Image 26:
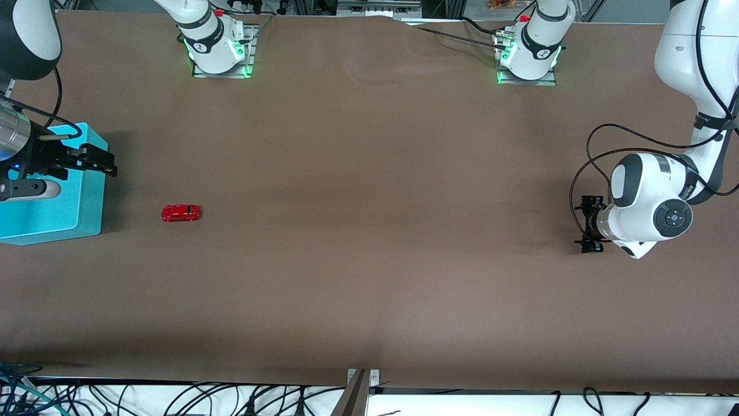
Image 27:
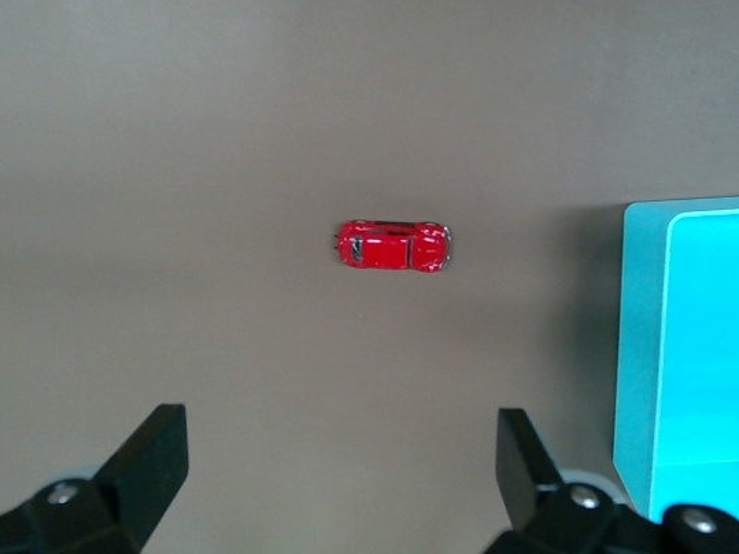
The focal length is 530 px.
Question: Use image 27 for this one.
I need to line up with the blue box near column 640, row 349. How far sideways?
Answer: Compared with the fingertips, the blue box near column 640, row 349 sits off to the side by 26.3 cm right.

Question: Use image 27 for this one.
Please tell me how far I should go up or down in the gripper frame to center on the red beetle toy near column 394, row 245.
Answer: According to the wrist camera, the red beetle toy near column 394, row 245 sits relative to the claw's center line at 0.2 cm up.

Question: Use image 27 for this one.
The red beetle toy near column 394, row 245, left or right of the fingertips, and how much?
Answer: Taken left-right from the claw, the red beetle toy near column 394, row 245 is located 2.6 cm right.

